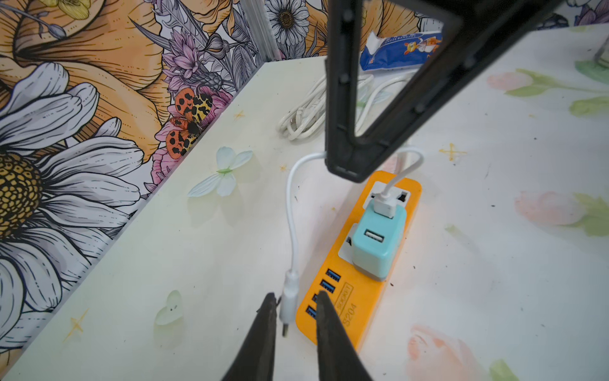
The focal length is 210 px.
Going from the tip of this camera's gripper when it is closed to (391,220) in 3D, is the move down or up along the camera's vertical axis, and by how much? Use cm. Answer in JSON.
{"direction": "up", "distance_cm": 2.7}

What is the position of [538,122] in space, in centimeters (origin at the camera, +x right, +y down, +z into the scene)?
(27.1, -6.5, 24.1)

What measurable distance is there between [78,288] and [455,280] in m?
0.46

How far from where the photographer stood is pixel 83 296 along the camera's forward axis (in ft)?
0.95

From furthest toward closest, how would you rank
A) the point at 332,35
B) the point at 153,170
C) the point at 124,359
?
the point at 153,170, the point at 124,359, the point at 332,35

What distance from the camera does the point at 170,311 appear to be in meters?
0.24

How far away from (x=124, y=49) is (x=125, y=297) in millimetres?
347

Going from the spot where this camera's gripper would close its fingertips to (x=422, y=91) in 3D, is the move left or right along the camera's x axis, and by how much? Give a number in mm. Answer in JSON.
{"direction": "right", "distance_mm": 38}

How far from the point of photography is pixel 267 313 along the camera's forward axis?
80mm

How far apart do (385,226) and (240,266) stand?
174mm

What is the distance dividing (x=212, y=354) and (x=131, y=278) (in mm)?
166

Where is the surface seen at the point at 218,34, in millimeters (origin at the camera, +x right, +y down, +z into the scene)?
(-183, -319, 489)

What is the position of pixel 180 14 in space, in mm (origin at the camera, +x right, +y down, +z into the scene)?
(-224, -305, 409)

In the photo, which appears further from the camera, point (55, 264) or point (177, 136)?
point (177, 136)

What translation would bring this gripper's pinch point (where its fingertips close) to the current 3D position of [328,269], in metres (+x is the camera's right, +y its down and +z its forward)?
(0.026, 0.019, 0.092)

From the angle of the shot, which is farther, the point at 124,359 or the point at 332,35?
the point at 124,359

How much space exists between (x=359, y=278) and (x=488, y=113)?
0.26 m

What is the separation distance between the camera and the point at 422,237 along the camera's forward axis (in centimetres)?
20.7

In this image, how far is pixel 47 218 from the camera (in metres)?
0.29

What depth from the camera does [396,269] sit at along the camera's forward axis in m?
0.20

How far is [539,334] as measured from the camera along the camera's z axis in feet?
0.49

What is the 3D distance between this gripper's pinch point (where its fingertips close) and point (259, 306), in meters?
0.14

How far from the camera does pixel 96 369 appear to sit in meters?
0.23

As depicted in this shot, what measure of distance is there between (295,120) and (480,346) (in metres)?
0.32

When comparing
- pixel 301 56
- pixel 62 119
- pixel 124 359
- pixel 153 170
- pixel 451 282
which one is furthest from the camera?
pixel 301 56

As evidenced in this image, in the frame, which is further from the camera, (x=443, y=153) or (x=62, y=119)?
(x=62, y=119)

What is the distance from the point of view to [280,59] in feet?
2.09
